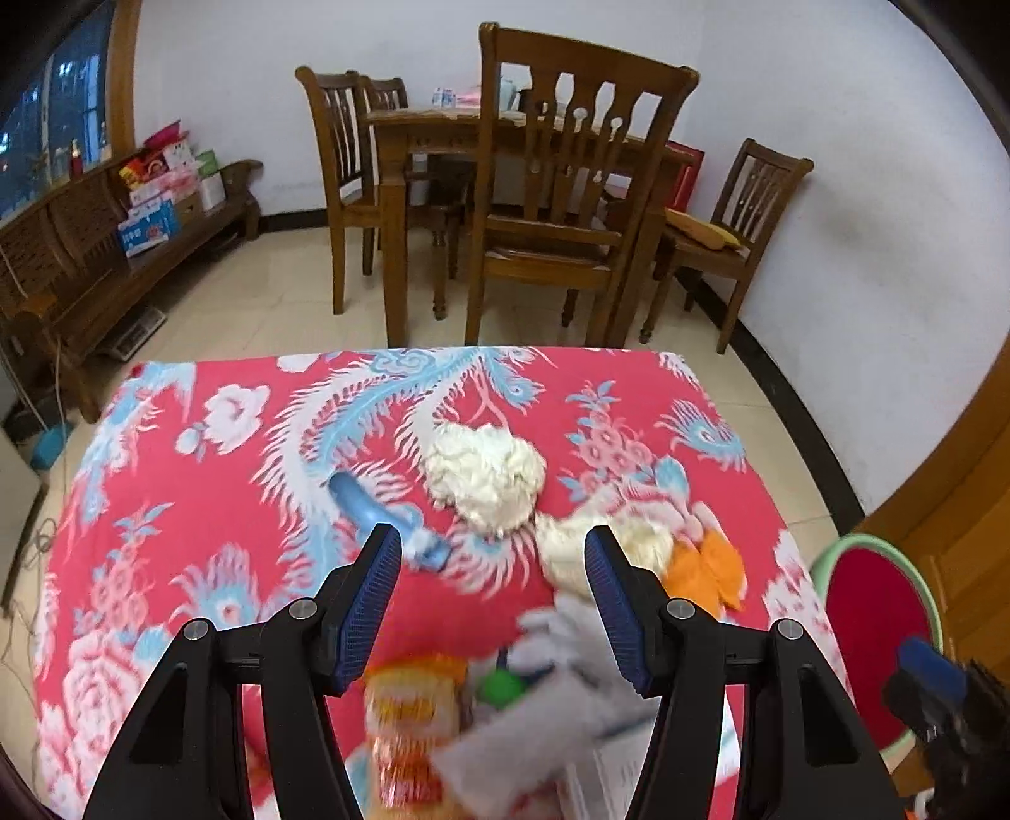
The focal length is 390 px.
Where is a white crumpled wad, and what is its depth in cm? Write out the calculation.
Position in the image: (486, 476)
Endpoints: (430, 438), (534, 509)
Span in the image = √((534 − 430)² + (509 − 438)²) = 126 px
True span ≈ 6.7 cm
Distance from the camera = focal length × true span ÷ span in the image = 390 × 6.7 ÷ 126 = 20.7 cm
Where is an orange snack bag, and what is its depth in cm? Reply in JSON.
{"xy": [410, 725], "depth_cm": 12.1}
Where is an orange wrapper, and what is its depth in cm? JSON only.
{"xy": [710, 568], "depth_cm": 18.8}
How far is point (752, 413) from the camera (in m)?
1.202
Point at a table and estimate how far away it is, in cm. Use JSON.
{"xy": [208, 498], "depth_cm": 19.8}
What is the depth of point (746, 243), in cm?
114.6
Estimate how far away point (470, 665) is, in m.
0.161
